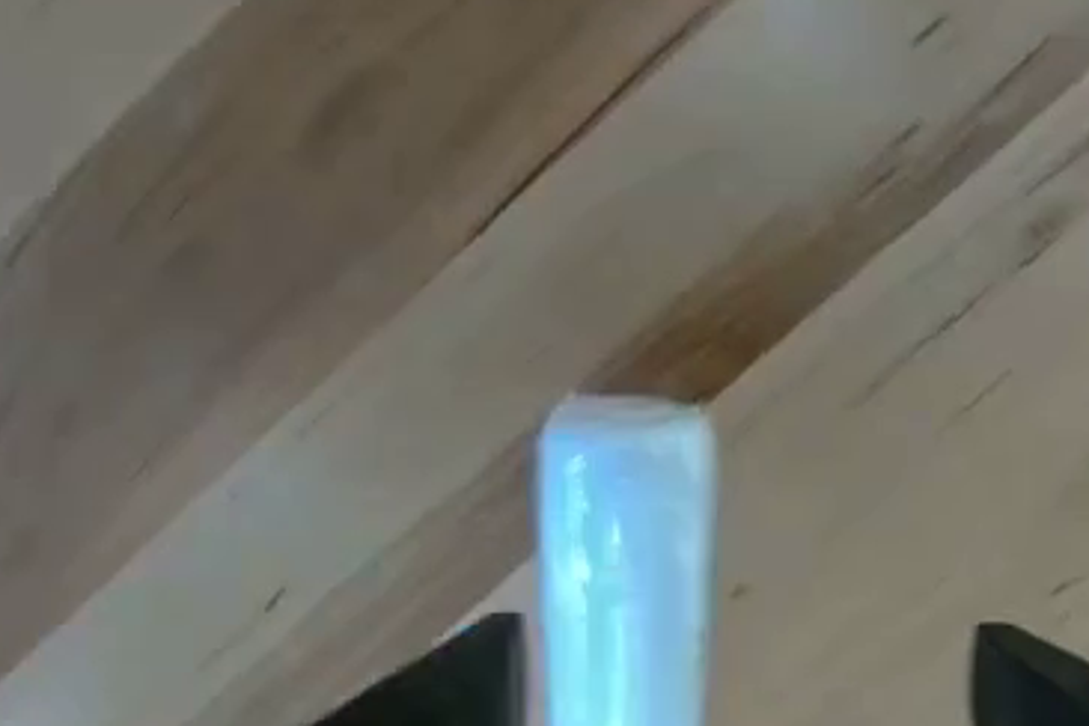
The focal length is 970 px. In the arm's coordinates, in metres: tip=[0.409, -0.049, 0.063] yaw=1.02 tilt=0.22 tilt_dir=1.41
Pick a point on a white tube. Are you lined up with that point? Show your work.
White tube: at (620, 629)
Where the gripper would land: (698, 571)
Offset right in the image ~ -0.013 m
Offset up in the image ~ -0.008 m
Image right, in the arm's axes = (cos(yaw), sin(yaw)) = (cos(1.02), sin(1.02)) = (0.523, 0.852)
Image up, in the arm's axes = (-sin(yaw), cos(yaw)) = (-0.852, 0.523)
Move = offset right * image right + offset up * image up = -0.013 * (0.523, 0.852) + (-0.008) * (-0.852, 0.523) = (0.000, -0.015) m
New position = tip + move = (0.409, -0.049) + (0.000, -0.015) = (0.409, -0.064) m
Distance to move = sqrt(0.000**2 + (-0.015)**2) = 0.015 m
Lined up (within 0.02 m)? 0.015 < 0.02, so yes
